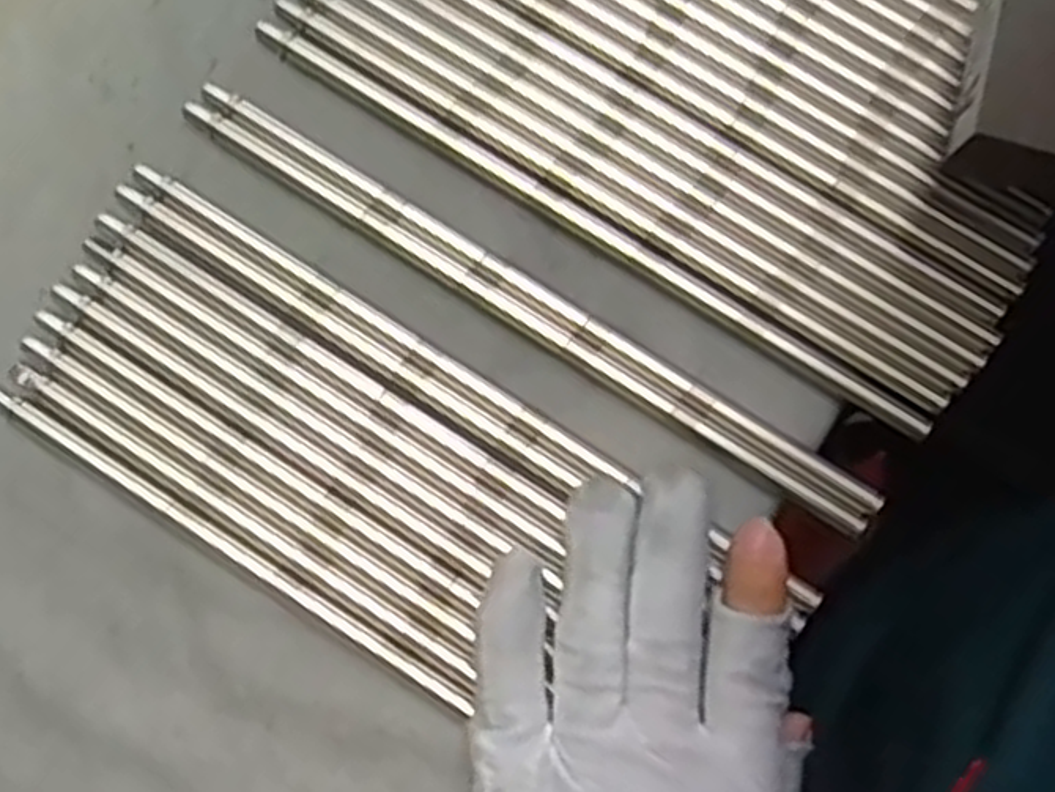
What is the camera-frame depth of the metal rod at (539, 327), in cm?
30.9
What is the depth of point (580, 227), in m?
0.31
